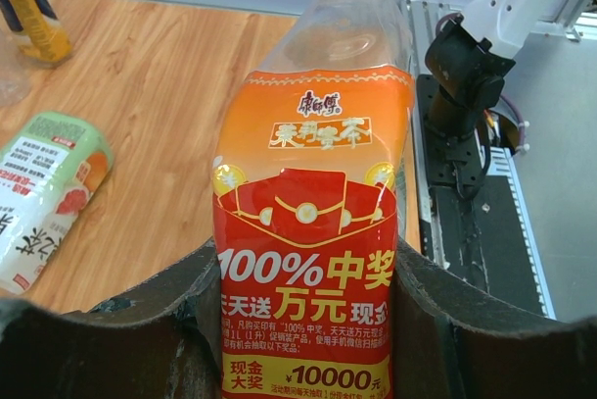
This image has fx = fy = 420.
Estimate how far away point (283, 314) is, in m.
0.069
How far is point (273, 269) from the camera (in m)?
0.093
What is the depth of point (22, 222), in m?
0.374
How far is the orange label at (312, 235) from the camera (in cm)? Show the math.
True span ≈ 4.1 cm
Opposite edges: (215, 234), (396, 237)
Span in pixels = √((396 - 215)² + (237 - 234)²) = 181 px
Distance = focal length × true span / span in pixels = 420 × 4.1 / 181 = 9.5 cm
